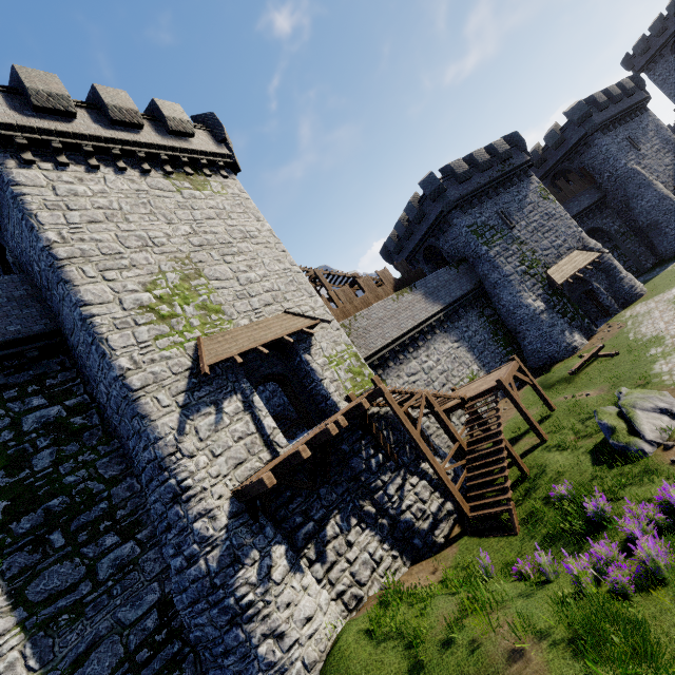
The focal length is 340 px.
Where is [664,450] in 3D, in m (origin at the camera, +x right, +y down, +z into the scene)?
(9.98, 3.45, 10.28)

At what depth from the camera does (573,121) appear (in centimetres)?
3319

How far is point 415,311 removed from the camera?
22734mm

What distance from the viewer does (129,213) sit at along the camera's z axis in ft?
42.9

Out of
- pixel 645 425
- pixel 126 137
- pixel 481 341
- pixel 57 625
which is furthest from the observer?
pixel 481 341

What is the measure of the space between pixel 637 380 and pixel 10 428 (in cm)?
2366

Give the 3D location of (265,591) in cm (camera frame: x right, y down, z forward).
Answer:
(-187, 656, 873)

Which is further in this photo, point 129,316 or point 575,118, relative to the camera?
point 575,118

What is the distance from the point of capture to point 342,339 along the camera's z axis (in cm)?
1647

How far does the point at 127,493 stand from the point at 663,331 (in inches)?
1020

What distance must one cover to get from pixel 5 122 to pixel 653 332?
30.6m

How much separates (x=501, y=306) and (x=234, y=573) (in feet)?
80.9

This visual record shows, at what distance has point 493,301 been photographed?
26.8 meters

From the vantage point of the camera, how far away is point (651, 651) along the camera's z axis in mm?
5105

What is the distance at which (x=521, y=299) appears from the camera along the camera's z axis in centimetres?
2508

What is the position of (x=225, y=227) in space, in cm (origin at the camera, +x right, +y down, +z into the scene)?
(-525, -515, 1578)

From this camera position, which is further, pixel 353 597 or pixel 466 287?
pixel 466 287

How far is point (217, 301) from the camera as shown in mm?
13352

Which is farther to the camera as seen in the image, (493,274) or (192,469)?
(493,274)

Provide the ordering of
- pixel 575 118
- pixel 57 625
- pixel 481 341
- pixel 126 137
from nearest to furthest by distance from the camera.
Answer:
pixel 57 625 → pixel 126 137 → pixel 481 341 → pixel 575 118

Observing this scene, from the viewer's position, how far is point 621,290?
87.7ft

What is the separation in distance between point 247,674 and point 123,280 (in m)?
11.8

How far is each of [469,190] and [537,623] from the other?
27284 mm
